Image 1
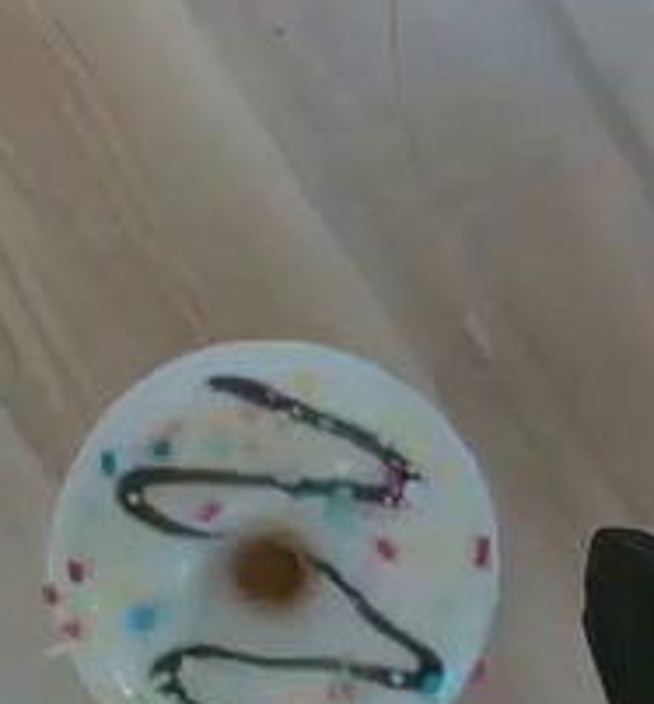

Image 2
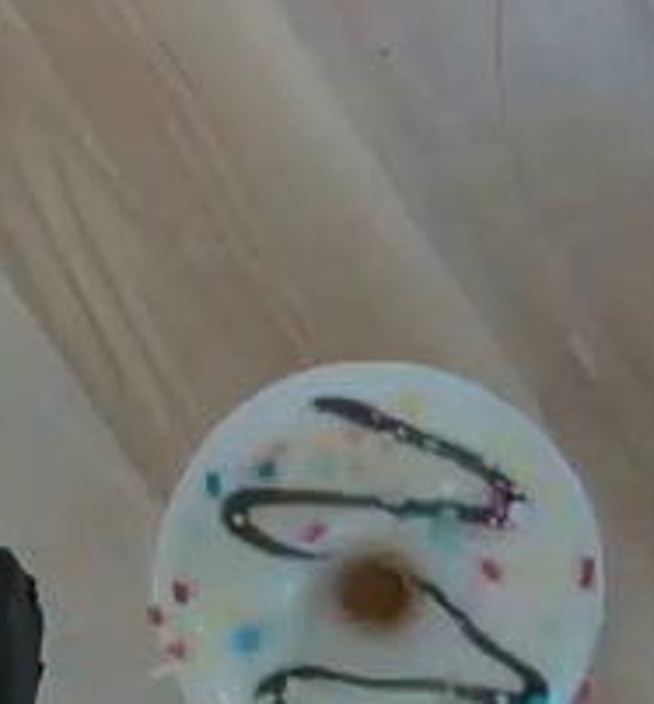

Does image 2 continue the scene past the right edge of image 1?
no
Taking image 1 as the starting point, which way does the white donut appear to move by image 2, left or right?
right
